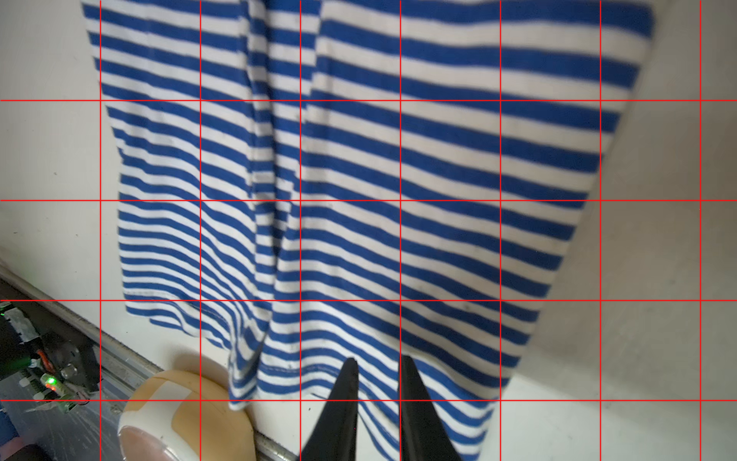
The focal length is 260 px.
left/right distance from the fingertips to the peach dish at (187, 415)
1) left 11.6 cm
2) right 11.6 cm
1
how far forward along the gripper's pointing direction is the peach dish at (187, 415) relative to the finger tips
3.2 cm
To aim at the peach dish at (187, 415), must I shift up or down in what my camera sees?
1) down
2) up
1
